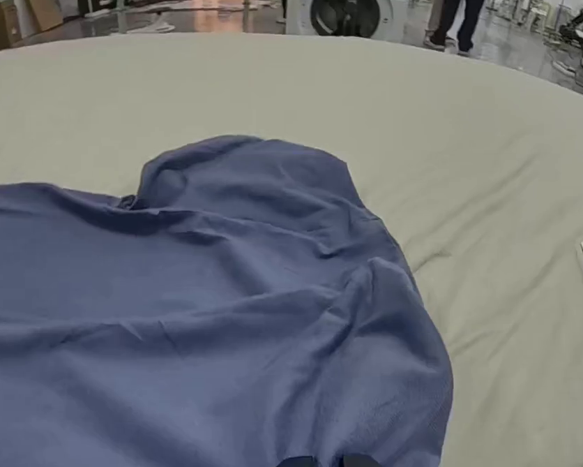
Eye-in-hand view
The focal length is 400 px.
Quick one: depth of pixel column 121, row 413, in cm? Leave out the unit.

14.4

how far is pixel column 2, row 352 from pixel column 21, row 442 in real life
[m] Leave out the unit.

0.054

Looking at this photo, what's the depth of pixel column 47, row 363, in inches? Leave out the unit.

6.4

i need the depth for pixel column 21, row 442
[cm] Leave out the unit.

13.0

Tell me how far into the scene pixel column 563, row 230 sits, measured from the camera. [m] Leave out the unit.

0.356

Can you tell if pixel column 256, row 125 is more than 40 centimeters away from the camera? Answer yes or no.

Yes.

